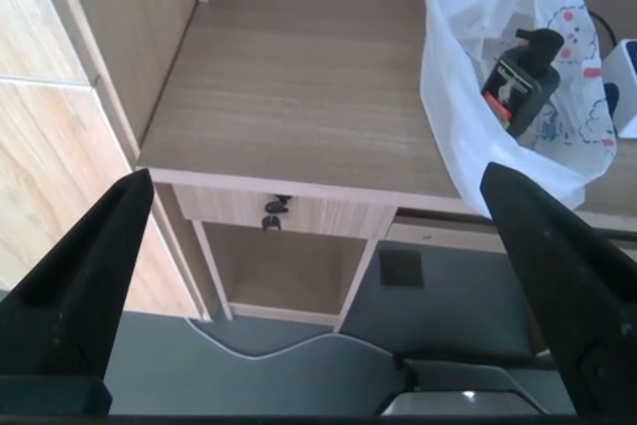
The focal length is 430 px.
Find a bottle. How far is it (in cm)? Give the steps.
Pixel: (523, 81)
Endpoints: (498, 60), (550, 94)
Size in the image = sqrt((550 - 498)**2 + (94 - 60)**2) = 62 px
True size ~ 6.6 cm
Depth = focal length * true size / size in the image = 430 * 6.6 / 62 = 45.8 cm
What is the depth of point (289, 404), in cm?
103.6
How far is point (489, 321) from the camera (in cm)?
113.8
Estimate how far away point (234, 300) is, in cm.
104.1
